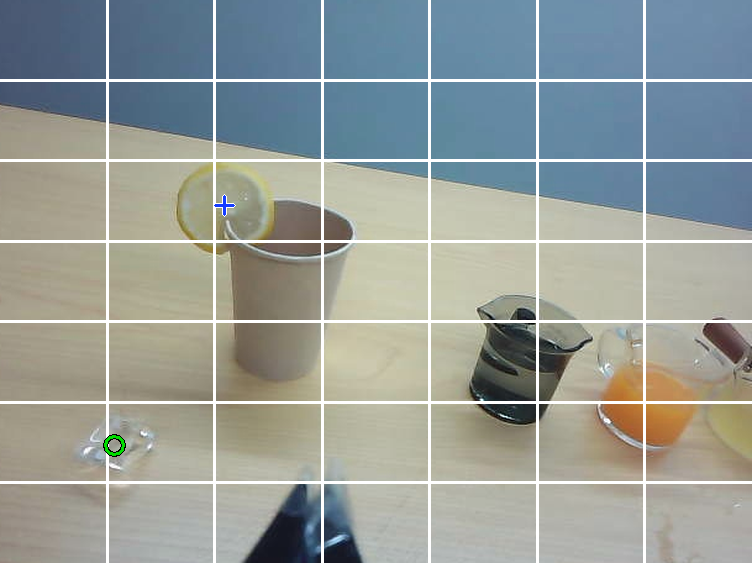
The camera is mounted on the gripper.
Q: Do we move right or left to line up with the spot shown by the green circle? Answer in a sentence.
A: Relative to the gripper, the spot shown by the green circle is on the left.
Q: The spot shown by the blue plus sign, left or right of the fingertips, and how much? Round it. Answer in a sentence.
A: Taken left-right from the claw, the spot shown by the blue plus sign is located 7 cm left.
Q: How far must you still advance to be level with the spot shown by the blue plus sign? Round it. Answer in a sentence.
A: The approach depth from the fingertips to the spot shown by the blue plus sign is about 22 cm.
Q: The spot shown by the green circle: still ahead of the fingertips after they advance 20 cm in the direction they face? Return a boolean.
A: false
